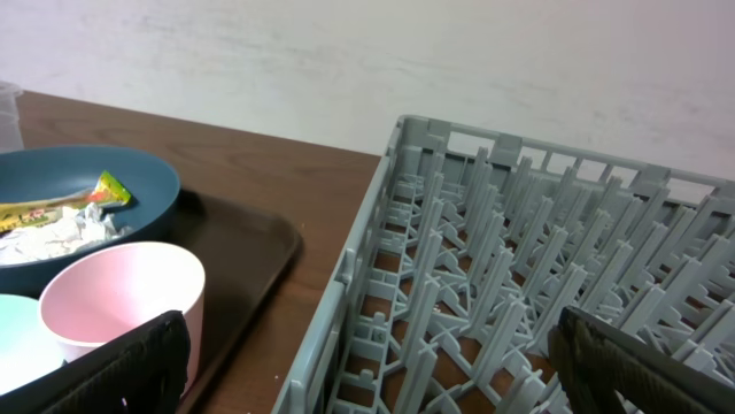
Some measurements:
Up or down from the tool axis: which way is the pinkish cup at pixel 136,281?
down

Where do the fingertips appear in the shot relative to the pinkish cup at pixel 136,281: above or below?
below

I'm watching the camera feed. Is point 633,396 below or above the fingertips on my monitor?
below

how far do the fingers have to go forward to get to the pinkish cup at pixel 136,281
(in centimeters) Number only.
11.5

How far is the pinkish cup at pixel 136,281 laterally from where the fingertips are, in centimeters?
left: 14.1

